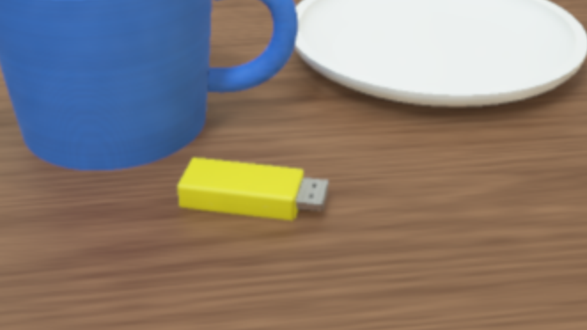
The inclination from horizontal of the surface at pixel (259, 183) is 1 deg.
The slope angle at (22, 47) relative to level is 86 deg.
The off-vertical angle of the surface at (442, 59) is 90 deg.
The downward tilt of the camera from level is 33 deg.
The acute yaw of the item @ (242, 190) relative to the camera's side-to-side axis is 11 deg.
